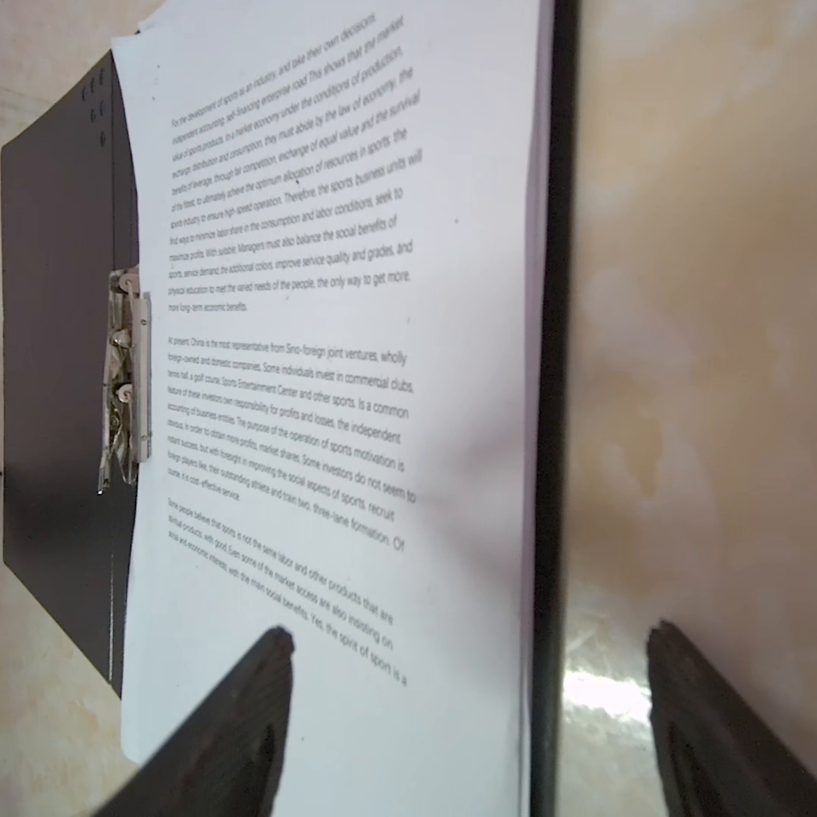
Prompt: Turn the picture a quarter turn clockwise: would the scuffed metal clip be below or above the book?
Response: above

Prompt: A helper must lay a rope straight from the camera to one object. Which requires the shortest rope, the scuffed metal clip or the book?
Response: the book

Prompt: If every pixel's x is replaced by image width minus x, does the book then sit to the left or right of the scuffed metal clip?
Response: left

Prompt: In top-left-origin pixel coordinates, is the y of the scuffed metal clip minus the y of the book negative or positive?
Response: positive

